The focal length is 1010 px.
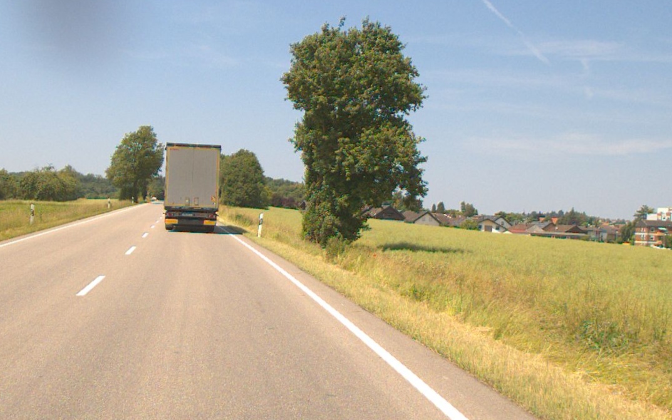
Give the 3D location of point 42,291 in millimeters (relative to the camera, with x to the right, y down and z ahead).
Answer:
(-4837, 1287, 16379)

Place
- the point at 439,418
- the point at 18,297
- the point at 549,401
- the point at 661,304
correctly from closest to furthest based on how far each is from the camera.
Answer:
the point at 439,418, the point at 549,401, the point at 18,297, the point at 661,304

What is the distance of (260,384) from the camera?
8565mm

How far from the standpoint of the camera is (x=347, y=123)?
141ft

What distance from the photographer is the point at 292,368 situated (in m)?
9.40

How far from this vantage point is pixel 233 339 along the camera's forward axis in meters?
11.2

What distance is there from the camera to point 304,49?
44.2 m

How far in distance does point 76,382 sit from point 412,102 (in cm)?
3621

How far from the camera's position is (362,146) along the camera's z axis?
42270 mm

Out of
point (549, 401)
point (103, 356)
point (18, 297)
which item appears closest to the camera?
point (549, 401)

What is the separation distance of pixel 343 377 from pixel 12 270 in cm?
1352

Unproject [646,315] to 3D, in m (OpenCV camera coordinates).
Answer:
(5.33, 1.72, 17.94)

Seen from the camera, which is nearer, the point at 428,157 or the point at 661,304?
the point at 661,304

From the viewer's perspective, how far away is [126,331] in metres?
11.8

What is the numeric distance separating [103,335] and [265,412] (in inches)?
181

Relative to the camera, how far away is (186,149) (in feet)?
151

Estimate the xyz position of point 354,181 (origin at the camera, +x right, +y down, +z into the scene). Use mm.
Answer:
(754, -1168, 43033)

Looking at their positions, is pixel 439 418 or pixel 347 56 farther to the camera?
pixel 347 56

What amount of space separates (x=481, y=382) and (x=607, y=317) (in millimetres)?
9988

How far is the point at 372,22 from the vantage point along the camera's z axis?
4518cm

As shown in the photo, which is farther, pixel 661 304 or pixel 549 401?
pixel 661 304

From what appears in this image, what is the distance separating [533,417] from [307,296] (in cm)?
953

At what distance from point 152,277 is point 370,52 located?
24531mm
